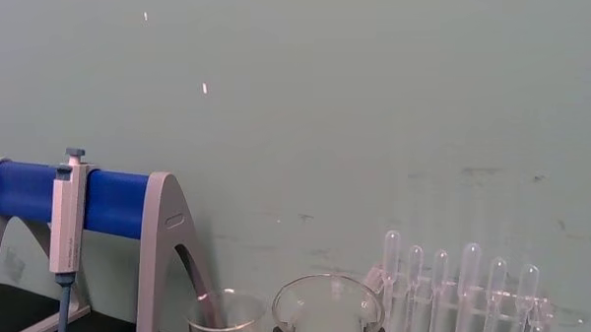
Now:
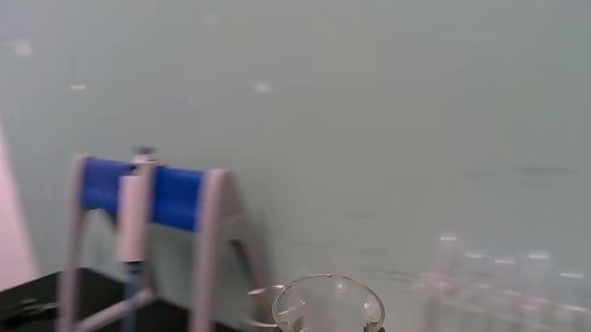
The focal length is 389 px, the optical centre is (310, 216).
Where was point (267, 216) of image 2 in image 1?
[211, 219]
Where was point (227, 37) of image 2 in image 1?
[164, 35]
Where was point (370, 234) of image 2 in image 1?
[318, 234]
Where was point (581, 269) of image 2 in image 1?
[508, 258]
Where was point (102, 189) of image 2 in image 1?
[22, 195]
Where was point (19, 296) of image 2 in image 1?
out of view
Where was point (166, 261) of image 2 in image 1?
[99, 271]
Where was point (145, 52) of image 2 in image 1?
[69, 46]
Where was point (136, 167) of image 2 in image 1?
[66, 171]
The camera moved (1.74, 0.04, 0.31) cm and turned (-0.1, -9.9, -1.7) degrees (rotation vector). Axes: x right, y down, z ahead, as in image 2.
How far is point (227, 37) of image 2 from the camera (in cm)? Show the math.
Same point in image 1: (164, 35)
Lens distortion: small
Corrected for the turn = (164, 35) rotated by (0.1, 9.9, 1.7) degrees = (242, 39)
Shift in x = 242 − 227 = 15 px
Pixels from centre = 242 − 310 = -68 px
Depth = (focal length × move right − pixels from centre × move ahead) ÷ shift = (389 × 1.74 − (-68) × 0.31) ÷ 15 = (676.86 − (-21.08)) ÷ 15 = 697.94 ÷ 15 = 46.5 cm
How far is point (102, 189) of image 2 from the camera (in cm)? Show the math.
Same point in image 1: (22, 195)
Lens distortion: small
Corrected for the turn = (22, 195) rotated by (0.1, 9.9, 1.7) degrees = (116, 190)
Shift in x = 116 − 102 = 14 px
Pixels from centre = 116 − 310 = -194 px
Depth = (focal length × move right − pixels from centre × move ahead) ÷ shift = (389 × 1.74 − (-194) × 0.31) ÷ 14 = (676.86 − (-60.14)) ÷ 14 = 737 ÷ 14 = 52.6 cm
